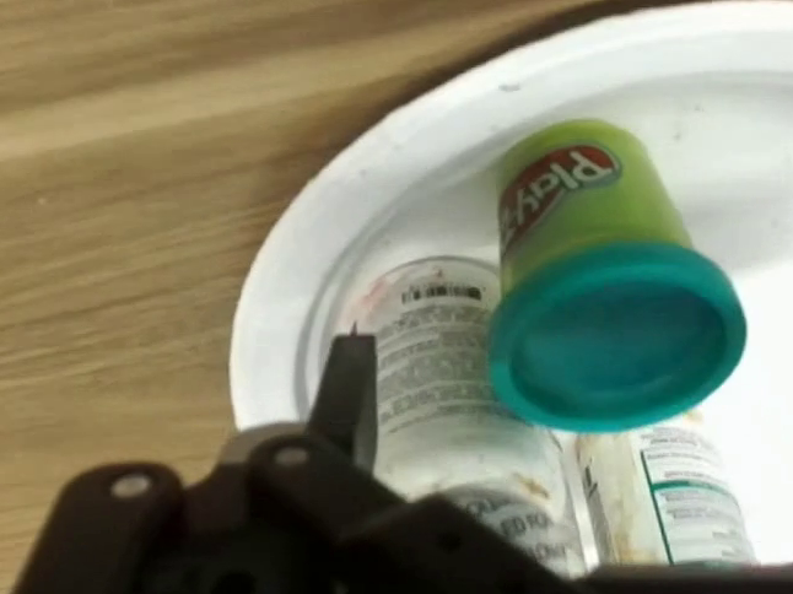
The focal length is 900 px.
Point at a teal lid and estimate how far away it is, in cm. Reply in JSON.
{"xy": [618, 335], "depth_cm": 17.7}
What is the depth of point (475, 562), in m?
0.088
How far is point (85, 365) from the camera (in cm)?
25.3
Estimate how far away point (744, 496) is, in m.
0.299
